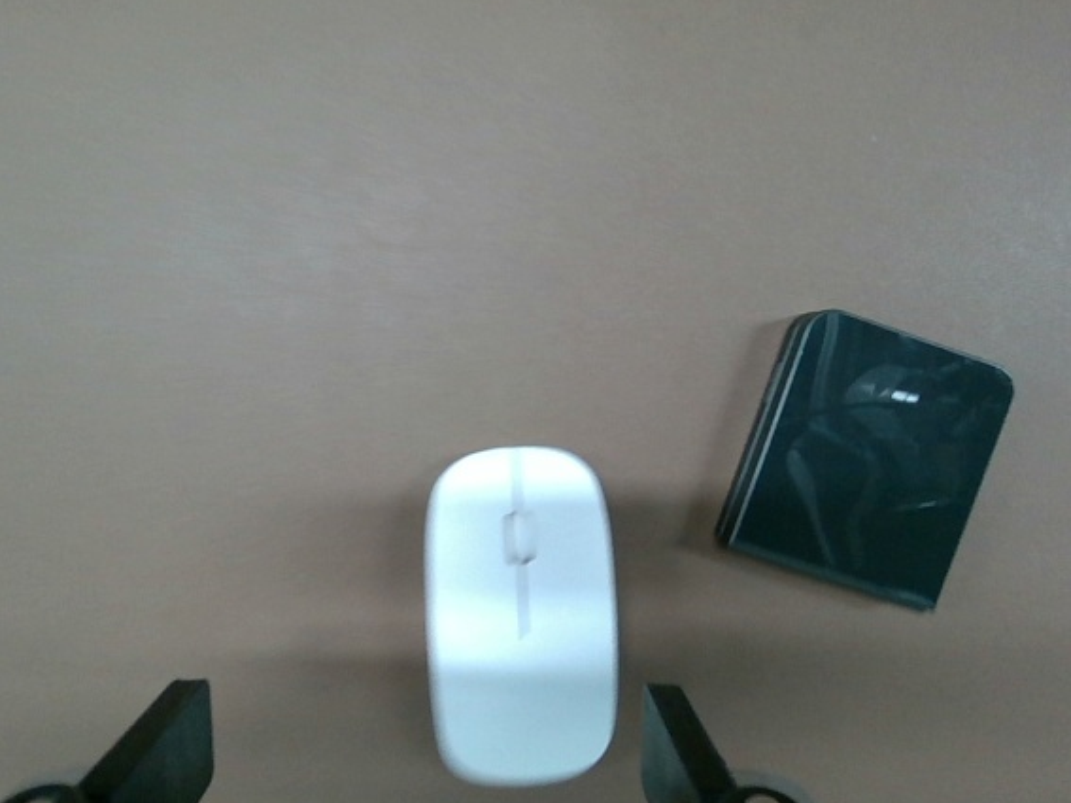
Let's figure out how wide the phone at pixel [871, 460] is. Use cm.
about 7.4 cm

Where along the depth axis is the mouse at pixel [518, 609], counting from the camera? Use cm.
about 23.4 cm

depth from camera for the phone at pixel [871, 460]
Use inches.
about 9.2 in

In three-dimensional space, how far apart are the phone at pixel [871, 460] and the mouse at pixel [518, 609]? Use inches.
about 4.8 in

